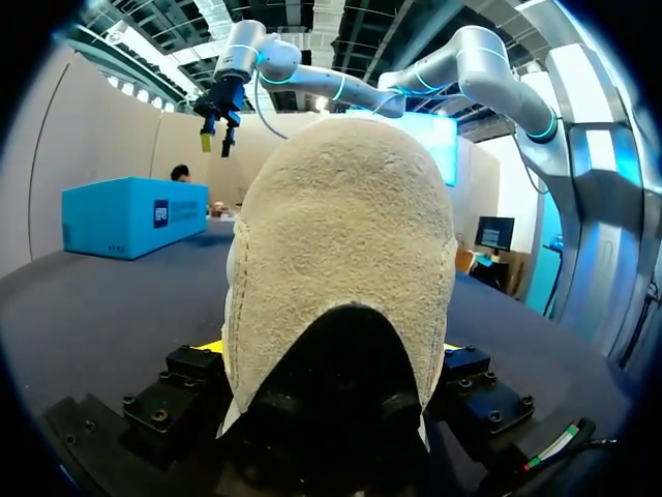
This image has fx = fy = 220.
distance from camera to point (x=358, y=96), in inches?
It's 21.4 in away.
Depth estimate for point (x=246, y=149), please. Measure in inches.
Point (x=246, y=149) sits about 85.8 in away.
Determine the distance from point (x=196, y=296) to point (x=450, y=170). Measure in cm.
Roughly 195.9 cm.
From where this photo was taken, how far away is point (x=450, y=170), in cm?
Point (x=450, y=170) sits about 157.1 cm away.
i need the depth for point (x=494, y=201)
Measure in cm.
It's roughly 225.7 cm from the lens.
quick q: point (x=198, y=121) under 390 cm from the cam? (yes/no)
Yes.
